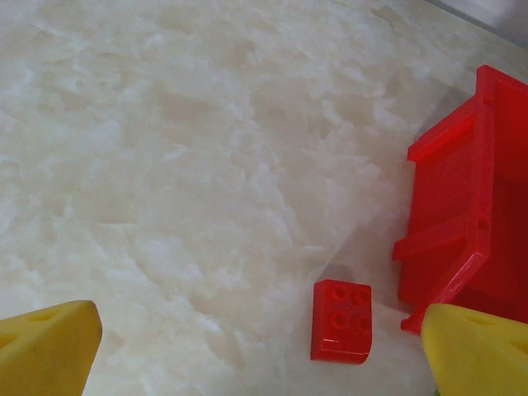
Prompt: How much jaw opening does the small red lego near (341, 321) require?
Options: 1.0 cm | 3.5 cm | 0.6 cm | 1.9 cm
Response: 3.5 cm

